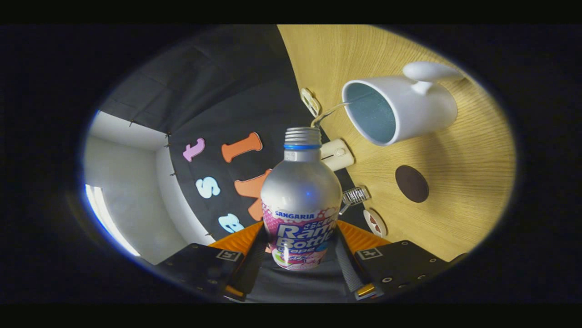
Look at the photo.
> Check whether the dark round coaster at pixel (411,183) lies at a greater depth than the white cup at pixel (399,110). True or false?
True.
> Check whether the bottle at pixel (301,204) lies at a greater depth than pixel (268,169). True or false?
False.
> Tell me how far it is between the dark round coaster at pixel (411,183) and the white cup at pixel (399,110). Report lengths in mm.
224 mm.
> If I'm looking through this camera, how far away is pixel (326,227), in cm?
10 cm.
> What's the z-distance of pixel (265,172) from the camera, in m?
0.91 m.
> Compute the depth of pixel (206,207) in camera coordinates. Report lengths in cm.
97 cm.
